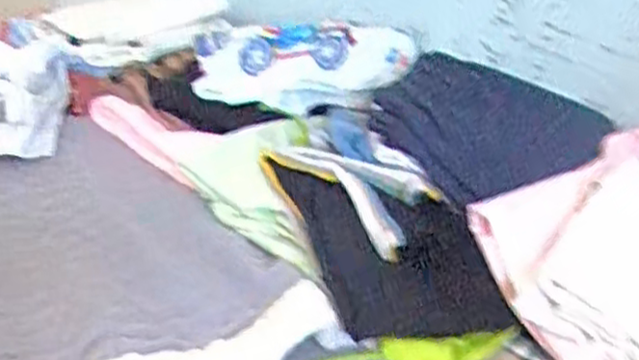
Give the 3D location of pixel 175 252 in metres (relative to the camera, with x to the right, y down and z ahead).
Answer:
(-0.126, 0.064, 0.644)

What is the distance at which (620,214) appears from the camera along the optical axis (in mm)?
607

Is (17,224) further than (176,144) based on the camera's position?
No

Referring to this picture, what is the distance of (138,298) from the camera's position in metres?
0.58

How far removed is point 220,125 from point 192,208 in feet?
0.47

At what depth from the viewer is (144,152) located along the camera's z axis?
0.79m

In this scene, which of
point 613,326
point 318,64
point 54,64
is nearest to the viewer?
point 613,326

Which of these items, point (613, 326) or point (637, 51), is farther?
point (637, 51)

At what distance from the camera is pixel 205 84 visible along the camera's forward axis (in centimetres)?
77.1

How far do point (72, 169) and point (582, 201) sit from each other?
492 millimetres

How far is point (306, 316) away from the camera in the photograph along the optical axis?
0.54 meters

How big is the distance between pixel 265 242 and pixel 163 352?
15.9 centimetres

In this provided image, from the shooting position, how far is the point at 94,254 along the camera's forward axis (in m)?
0.63

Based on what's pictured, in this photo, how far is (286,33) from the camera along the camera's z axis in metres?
0.81

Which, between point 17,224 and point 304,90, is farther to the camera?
point 304,90

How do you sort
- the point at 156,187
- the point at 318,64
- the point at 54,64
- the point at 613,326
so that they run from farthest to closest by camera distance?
1. the point at 54,64
2. the point at 318,64
3. the point at 156,187
4. the point at 613,326

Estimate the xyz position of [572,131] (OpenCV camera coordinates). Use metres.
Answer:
(0.263, -0.051, 0.772)

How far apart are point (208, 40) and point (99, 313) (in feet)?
1.27

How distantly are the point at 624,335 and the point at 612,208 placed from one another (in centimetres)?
12.1

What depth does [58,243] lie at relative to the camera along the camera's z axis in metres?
0.64

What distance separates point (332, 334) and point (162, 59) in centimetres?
48.0

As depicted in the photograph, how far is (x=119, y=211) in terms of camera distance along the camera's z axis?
0.69 metres

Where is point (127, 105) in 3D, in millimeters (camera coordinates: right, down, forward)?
(-219, -85, 835)
